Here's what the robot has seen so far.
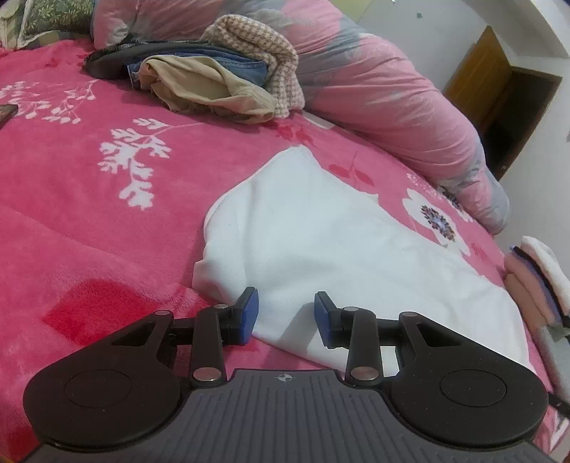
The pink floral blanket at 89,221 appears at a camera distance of 13.5 cm.
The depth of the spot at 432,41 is 172.0 cm.
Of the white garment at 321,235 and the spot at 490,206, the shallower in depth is the white garment at 321,235.
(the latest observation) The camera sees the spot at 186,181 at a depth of 21.8 cm.
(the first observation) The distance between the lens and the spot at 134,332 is 7.9 cm.
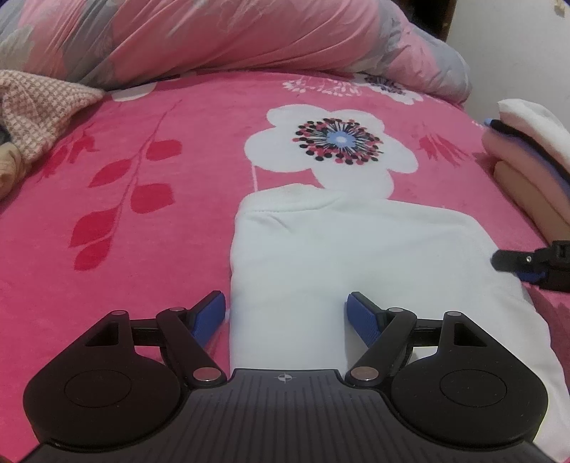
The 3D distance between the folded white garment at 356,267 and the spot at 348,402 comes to 11.7 cm.
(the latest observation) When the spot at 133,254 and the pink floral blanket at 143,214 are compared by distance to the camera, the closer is the spot at 133,254.
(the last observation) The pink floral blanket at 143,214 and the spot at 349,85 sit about 51.9 cm from each other.
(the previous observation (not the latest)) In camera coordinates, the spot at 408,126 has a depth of 64.3 cm.
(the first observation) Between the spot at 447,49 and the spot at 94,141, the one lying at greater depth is the spot at 447,49.
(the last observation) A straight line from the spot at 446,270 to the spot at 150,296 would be 20.9 cm long.
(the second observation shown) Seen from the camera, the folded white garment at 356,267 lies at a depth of 16.4 cm.
